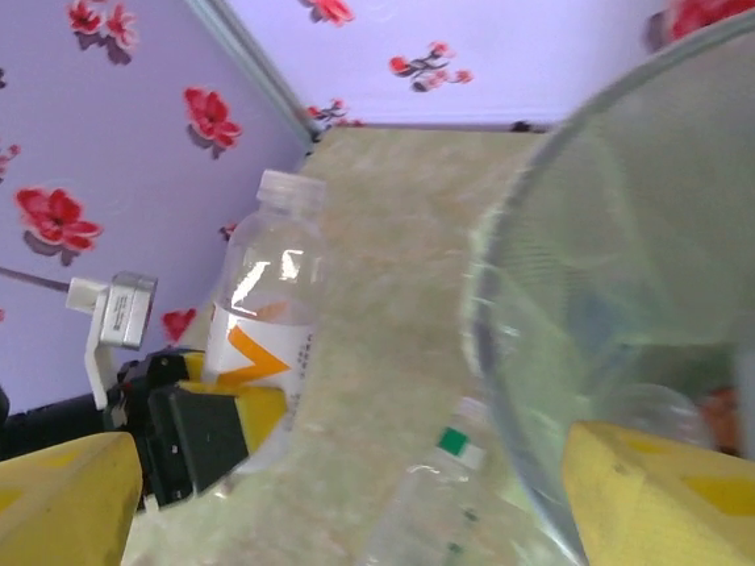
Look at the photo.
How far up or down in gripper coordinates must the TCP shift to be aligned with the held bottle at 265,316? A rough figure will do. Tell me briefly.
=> You'd move 89 mm down.
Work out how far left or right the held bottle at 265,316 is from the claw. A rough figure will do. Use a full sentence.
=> The left/right gap between the gripper fingers and the held bottle at 265,316 measures 46 mm to the left.
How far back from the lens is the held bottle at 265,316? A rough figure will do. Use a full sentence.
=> The photo places the held bottle at 265,316 at a depth of 301 mm.
